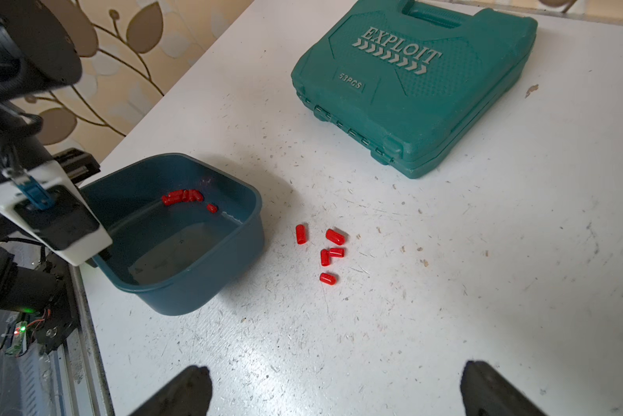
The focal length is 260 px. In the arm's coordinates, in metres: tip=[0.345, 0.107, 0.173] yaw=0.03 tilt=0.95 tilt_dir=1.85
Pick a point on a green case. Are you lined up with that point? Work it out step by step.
Green case: at (406, 71)
Where the gripper would land, going straight down: (391, 373)
Error right in the image ≈ 0.050 m
Error up in the image ≈ 0.283 m
Image right, in the arm's axes = (cos(yaw), sin(yaw)) = (cos(0.03), sin(0.03)) = (1.000, 0.030)
Image up, in the arm's axes = (-sin(yaw), cos(yaw)) = (-0.030, 1.000)
Move = error right · image right + error up · image up = 0.050 · (1.000, 0.030) + 0.283 · (-0.030, 1.000) = (0.042, 0.284) m
New position = tip + move = (0.345, 0.107) + (0.042, 0.284) = (0.387, 0.391) m
Distance to move = √(0.042² + 0.284²) = 0.287 m
Lined up (within 0.02 m)? 0.287 ≥ 0.02, so no
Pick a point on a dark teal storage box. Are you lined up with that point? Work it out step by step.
Dark teal storage box: at (179, 249)
Where the gripper would land, going straight down: (391, 373)
Error right in the image ≈ -0.270 m
Error up in the image ≈ 0.138 m
Image right, in the arm's axes = (cos(yaw), sin(yaw)) = (cos(0.03), sin(0.03)) = (1.000, 0.030)
Image up, in the arm's axes = (-sin(yaw), cos(yaw)) = (-0.030, 1.000)
Move = error right · image right + error up · image up = -0.270 · (1.000, 0.030) + 0.138 · (-0.030, 1.000) = (-0.274, 0.130) m
New position = tip + move = (0.345, 0.107) + (-0.274, 0.130) = (0.071, 0.237) m
Distance to move = √((-0.274)² + 0.130²) = 0.303 m
Lined up (within 0.02 m)? 0.303 ≥ 0.02, so no
